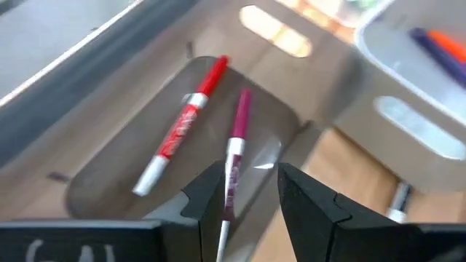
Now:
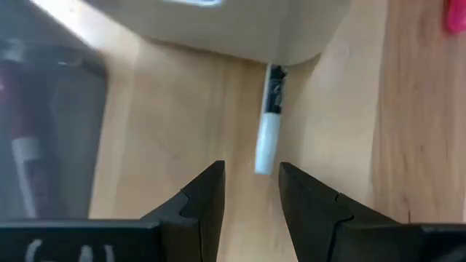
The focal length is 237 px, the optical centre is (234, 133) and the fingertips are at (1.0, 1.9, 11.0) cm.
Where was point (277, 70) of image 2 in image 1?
[408, 189]
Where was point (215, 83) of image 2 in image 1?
[363, 174]
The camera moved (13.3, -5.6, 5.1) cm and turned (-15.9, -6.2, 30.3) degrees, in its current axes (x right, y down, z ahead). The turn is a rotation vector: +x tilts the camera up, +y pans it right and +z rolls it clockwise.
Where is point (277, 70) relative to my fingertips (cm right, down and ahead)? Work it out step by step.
Match in image 1: (408, 189)
Lens distortion: small
Corrected for the turn = (408, 189) rotated by (15.9, 6.2, -30.3) degrees = (443, 13)
Disparity in x = 443 - 277 = 166 px
Pixels from centre = 443 - 234 = 209 px
Depth = (focal length * move right - pixels from centre * move ahead) / disparity = (237 * 13.3 - 209 * 5.1) / 166 = (3152.1 - 1065.9) / 166 = 2086.2 / 166 = 12.6 cm
Right of the camera = (x - centre x) * depth / focal length = (277 - 234) * 12.6 / 237 = 2.3 cm
Down from the camera = (y - centre y) * depth / focal length = (70 - 133) * 12.6 / 237 = -3.3 cm
From the fingertips = (right, down, depth) - fingertips = (2.3, -3.3, 12.6) - (1.0, 1.9, 11.0) = (1.3, -5.2, 1.6) cm
Between the fingers? no
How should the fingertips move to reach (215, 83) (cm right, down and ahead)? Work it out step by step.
Match in image 1: (363, 174)
Lens distortion: small
Corrected for the turn = (363, 174) rotated by (15.9, 6.2, -30.3) degrees = (388, 26)
Disparity in x = 388 - 215 = 173 px
Pixels from centre = 388 - 234 = 154 px
Depth = (focal length * move right - pixels from centre * move ahead) / disparity = (237 * 13.3 - 154 * 5.1) / 173 = (3152.1 - 785.4) / 173 = 2366.7 / 173 = 13.7 cm
Right of the camera = (x - centre x) * depth / focal length = (215 - 234) * 13.7 / 237 = -1.1 cm
Down from the camera = (y - centre y) * depth / focal length = (83 - 133) * 13.7 / 237 = -2.9 cm
From the fingertips = (right, down, depth) - fingertips = (-1.1, -2.9, 13.7) - (1.0, 1.9, 11.0) = (-2.1, -4.8, 2.7) cm
Between the fingers? no
